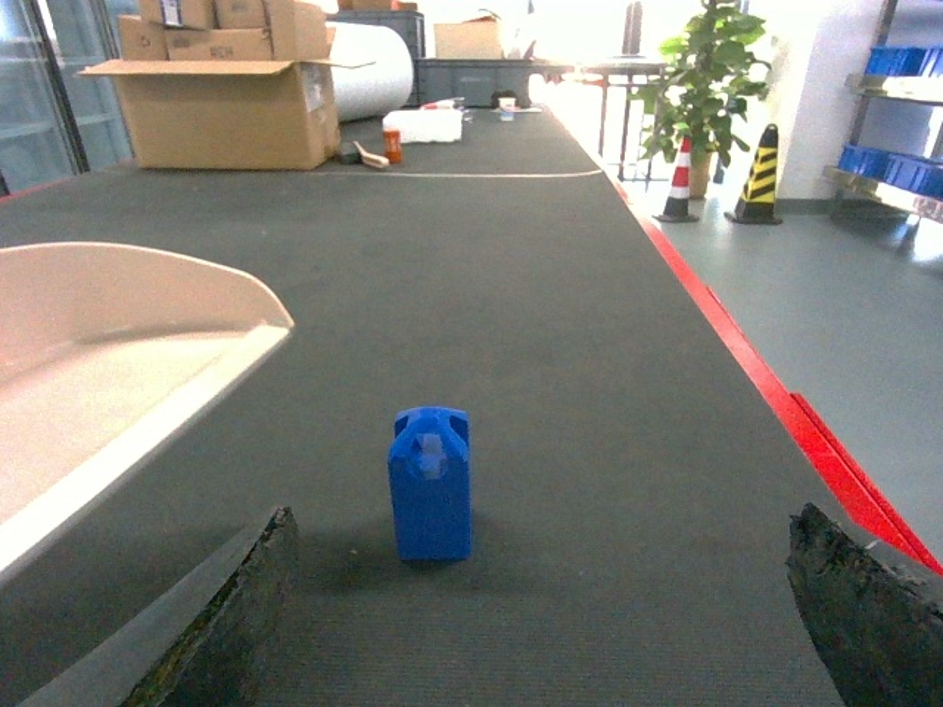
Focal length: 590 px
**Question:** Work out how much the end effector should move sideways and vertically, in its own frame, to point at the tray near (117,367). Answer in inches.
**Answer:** left: 8.9in, then down: 4.1in

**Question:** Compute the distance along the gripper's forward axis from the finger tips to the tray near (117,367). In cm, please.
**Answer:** about 21.6cm

